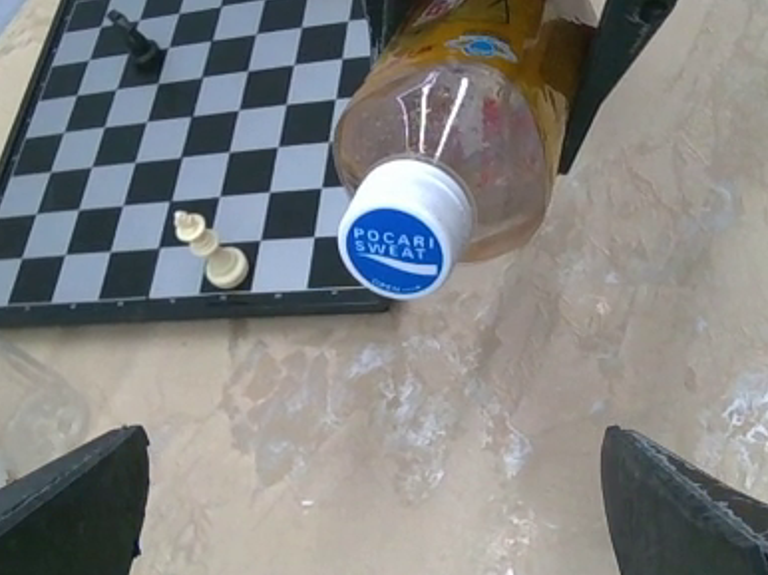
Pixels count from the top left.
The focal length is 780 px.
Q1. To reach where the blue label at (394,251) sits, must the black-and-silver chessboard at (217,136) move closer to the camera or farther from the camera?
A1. closer

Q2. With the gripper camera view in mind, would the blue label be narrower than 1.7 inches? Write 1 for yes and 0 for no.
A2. 1

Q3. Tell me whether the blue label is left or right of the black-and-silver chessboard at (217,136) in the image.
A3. right

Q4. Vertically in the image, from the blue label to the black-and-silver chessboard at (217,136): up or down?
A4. up

